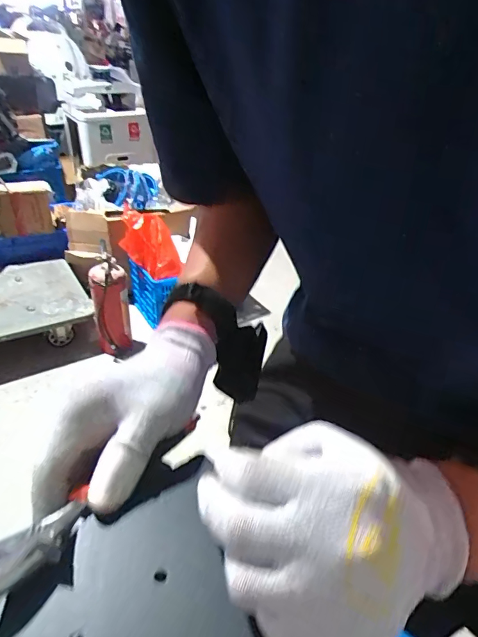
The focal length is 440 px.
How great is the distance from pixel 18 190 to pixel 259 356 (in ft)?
6.840

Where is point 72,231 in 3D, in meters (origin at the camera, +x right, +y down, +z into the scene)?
(-0.775, -0.407, 2.051)

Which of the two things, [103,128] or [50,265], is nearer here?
[50,265]

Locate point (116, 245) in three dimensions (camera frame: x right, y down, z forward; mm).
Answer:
(-537, -318, 1927)

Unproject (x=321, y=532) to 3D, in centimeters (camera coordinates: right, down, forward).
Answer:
(3.3, 8.6, 17.7)

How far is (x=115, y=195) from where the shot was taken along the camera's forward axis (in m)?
2.223

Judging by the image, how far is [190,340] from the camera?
31.1cm

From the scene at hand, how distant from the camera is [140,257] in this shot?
73.56 inches

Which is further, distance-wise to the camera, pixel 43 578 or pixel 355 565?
pixel 43 578

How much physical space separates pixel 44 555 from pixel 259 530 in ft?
0.348

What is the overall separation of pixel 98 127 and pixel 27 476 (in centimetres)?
203.0

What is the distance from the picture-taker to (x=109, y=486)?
0.772ft

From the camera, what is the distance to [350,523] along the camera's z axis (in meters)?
0.176

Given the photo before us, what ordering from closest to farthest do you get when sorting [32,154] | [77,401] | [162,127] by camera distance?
[162,127]
[77,401]
[32,154]

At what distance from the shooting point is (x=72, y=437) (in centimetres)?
25.7

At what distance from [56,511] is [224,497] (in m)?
0.107

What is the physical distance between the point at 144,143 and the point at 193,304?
2559mm

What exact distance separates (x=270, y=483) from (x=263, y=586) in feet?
0.127

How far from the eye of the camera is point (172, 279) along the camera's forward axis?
6.301 feet

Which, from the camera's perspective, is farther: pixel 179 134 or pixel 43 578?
pixel 179 134

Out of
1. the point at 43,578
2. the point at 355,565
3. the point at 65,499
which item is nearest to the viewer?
the point at 355,565

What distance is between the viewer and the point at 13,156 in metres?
2.440

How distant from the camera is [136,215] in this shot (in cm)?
184.9
